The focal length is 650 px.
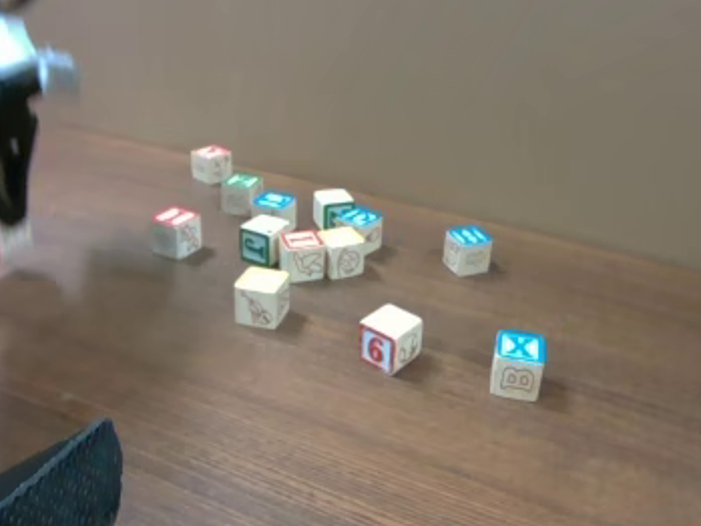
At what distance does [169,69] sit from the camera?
0.74 m

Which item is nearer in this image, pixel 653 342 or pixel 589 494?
pixel 589 494

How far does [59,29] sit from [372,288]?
52.7cm

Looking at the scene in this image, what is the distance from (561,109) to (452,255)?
0.562 feet

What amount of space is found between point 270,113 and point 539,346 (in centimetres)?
42.2

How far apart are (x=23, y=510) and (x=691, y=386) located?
43.1cm

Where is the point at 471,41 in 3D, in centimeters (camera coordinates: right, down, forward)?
(11.1, -20.3, 57.7)

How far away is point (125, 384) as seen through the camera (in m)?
0.41

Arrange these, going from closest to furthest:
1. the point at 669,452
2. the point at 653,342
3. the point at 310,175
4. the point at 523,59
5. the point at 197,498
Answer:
the point at 197,498
the point at 669,452
the point at 653,342
the point at 523,59
the point at 310,175

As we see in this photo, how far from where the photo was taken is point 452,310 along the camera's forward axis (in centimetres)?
49.1

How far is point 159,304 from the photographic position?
489mm

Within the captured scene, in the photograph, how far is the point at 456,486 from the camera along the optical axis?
341mm

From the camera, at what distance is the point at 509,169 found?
2.009ft

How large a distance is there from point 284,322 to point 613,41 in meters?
0.36

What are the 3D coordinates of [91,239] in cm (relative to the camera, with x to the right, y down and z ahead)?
(-21.2, -2.0, 57.1)

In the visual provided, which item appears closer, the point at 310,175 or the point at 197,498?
the point at 197,498

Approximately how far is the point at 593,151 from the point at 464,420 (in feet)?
1.01

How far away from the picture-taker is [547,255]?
575 mm

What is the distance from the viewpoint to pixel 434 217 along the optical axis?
641 mm

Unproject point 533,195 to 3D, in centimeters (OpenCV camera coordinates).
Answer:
(17.7, -6.5, 61.2)

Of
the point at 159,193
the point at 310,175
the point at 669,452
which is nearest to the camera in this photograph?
the point at 669,452

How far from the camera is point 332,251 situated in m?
0.52
